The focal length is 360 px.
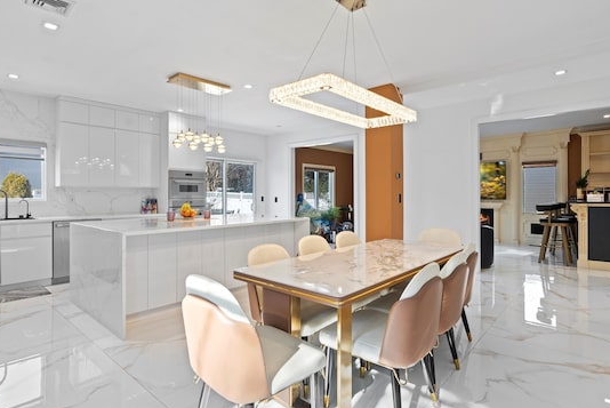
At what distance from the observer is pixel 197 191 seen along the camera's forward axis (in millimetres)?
6210

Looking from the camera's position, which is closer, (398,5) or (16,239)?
(398,5)

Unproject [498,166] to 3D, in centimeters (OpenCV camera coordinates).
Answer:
(446, -89, 851)

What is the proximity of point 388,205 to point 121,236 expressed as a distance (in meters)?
2.99

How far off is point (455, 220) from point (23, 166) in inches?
242

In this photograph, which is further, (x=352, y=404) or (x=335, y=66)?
(x=335, y=66)

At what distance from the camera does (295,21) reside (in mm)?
2807

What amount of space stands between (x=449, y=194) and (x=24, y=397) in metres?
5.17

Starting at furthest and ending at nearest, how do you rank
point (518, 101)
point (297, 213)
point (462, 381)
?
point (297, 213), point (518, 101), point (462, 381)

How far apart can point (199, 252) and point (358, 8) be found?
2.65 metres

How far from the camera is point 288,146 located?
7.82 meters

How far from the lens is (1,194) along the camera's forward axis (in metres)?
4.53

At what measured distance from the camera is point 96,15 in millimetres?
2633

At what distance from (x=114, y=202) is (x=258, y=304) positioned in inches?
174

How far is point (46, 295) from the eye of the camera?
4053 mm

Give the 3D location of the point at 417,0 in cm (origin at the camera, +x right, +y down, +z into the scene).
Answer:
(81, -147, 257)

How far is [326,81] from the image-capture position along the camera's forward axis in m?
2.19

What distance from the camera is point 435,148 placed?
5485 mm

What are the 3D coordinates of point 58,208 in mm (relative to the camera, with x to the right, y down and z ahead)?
(-3597, 65, 5014)

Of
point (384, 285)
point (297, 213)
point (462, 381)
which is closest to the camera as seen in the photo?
point (384, 285)

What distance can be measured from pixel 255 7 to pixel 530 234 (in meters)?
8.21

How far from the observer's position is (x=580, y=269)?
5738 millimetres

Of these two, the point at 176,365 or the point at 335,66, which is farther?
the point at 335,66
